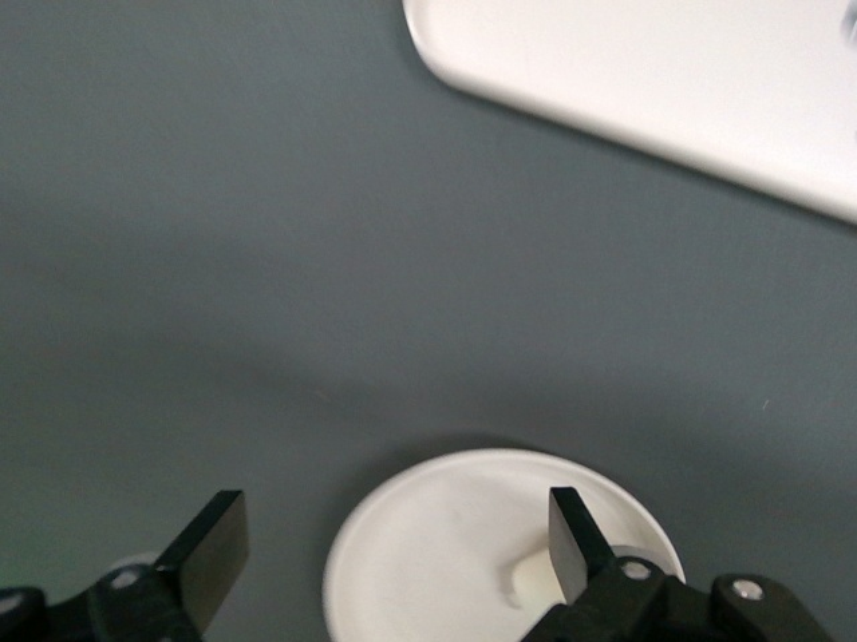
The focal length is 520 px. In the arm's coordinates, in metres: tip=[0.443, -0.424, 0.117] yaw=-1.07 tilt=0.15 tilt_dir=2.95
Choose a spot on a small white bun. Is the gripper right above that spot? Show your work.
Small white bun: pixel (532, 583)
Spot straight below the gripper: (436, 391)
Offset right in the image: about 0.054 m
Offset up in the image: about -0.113 m
Image right, in the arm's axes = (cos(yaw), sin(yaw)) = (cos(-1.07), sin(-1.07)) = (0.480, -0.877)
Image up, in the arm's axes = (-sin(yaw), cos(yaw)) = (0.877, 0.480)
Move = offset right * image right + offset up * image up = 0.054 * (0.480, -0.877) + (-0.113) * (0.877, 0.480) = (-0.073, -0.102) m
Target = tip + move = (0.443, -0.424) + (-0.073, -0.102) = (0.370, -0.526) m
Distance to move = sqrt((-0.073)^2 + (-0.102)^2) = 0.125 m
Lined up (within 0.02 m)? 0.125 >= 0.02, so no
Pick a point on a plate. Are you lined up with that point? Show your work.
Plate: pixel (457, 549)
Spot straight below the gripper: (436, 391)
Offset right in the image: about 0.011 m
Offset up in the image: about -0.095 m
Image right, in the arm's axes = (cos(yaw), sin(yaw)) = (cos(-1.07), sin(-1.07)) = (0.480, -0.877)
Image up, in the arm's axes = (-sin(yaw), cos(yaw)) = (0.877, 0.480)
Move = offset right * image right + offset up * image up = 0.011 * (0.480, -0.877) + (-0.095) * (0.877, 0.480) = (-0.078, -0.055) m
Target = tip + move = (0.443, -0.424) + (-0.078, -0.055) = (0.365, -0.479) m
Distance to move = sqrt((-0.078)^2 + (-0.055)^2) = 0.095 m
Lined up (within 0.02 m)? 0.095 >= 0.02, so no
